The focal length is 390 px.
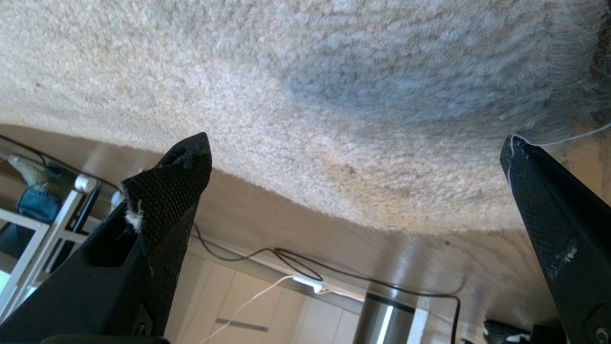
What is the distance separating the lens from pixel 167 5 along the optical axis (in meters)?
0.142

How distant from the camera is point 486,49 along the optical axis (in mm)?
106

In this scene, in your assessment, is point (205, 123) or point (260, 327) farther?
point (260, 327)

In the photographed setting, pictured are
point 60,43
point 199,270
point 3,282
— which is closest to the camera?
point 60,43

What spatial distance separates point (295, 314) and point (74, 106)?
3.028 meters

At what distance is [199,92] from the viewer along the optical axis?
0.689 feet

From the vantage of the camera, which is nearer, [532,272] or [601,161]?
[601,161]

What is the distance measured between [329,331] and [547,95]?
11.066ft

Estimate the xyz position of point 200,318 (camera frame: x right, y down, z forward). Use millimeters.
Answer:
(-641, 897, 2442)

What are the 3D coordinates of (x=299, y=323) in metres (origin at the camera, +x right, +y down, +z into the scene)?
(-0.044, 1.231, 3.197)

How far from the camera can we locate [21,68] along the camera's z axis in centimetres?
29.2

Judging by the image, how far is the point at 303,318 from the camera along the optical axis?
3.224 metres

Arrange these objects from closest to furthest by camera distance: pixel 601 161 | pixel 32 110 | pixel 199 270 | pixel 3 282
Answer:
1. pixel 601 161
2. pixel 32 110
3. pixel 3 282
4. pixel 199 270

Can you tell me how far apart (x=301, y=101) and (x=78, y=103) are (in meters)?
0.237

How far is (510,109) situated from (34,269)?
47.31 inches

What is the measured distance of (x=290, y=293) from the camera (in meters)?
3.054

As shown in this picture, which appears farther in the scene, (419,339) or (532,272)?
(419,339)

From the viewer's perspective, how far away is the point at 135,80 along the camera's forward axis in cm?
22.4

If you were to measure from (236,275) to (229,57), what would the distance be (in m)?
2.601

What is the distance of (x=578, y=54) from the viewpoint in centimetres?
9.7

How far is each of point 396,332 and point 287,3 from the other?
54.74 inches

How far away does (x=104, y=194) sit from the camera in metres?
1.250

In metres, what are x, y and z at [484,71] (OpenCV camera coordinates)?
(0.054, -0.030, 0.114)
